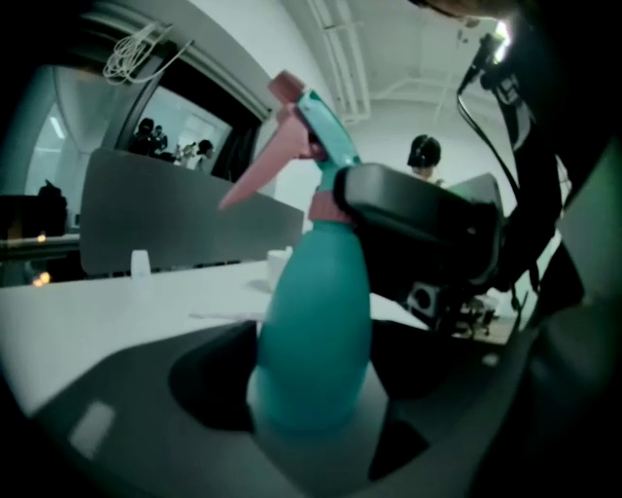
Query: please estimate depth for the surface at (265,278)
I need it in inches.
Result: It's 14.6 in away.
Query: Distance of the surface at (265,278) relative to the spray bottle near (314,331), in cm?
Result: About 33.9 cm.
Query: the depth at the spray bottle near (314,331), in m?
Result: Approximately 0.058 m.
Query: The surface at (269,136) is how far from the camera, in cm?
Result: About 80.6 cm from the camera.
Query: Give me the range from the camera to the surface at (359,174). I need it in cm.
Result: 6.8 cm.
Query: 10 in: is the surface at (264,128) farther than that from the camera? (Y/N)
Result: Y
